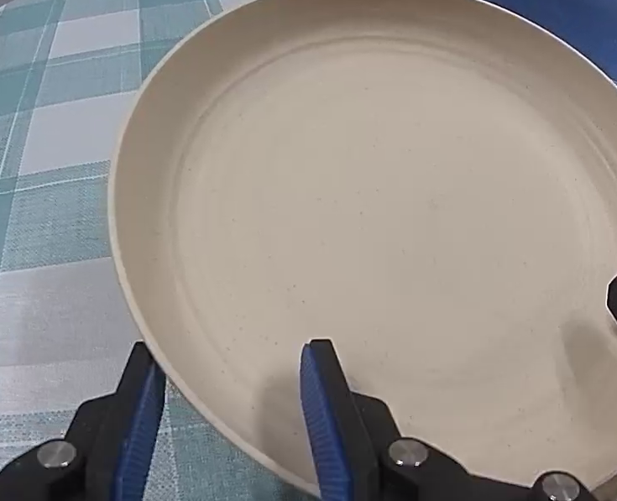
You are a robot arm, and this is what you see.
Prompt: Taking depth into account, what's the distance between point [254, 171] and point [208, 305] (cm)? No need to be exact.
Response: about 5 cm

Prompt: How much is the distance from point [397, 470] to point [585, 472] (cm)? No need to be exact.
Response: about 7 cm

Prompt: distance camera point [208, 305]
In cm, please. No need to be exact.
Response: about 14 cm

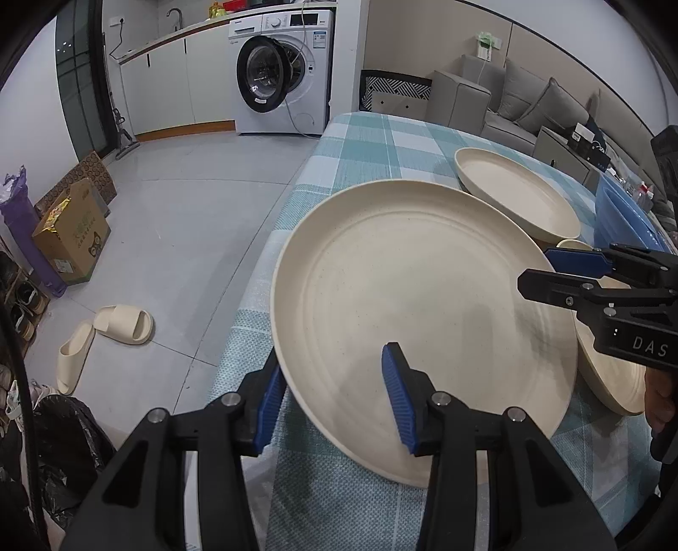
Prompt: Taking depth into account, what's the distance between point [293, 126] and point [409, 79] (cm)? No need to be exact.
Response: about 96 cm

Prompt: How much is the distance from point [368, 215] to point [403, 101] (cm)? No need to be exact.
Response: about 199 cm

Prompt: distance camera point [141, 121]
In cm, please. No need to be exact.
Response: about 144 cm

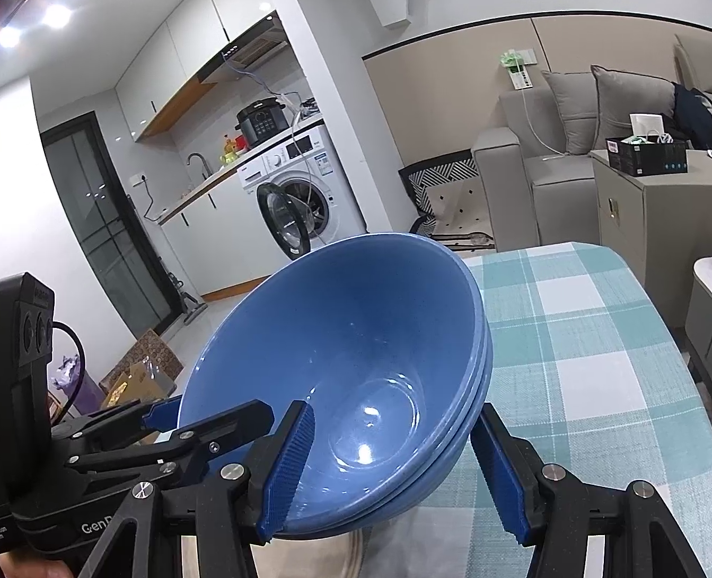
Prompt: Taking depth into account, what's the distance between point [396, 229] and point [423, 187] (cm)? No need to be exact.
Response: about 47 cm

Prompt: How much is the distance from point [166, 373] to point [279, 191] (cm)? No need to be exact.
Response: about 121 cm

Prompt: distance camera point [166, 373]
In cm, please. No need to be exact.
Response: about 163 cm

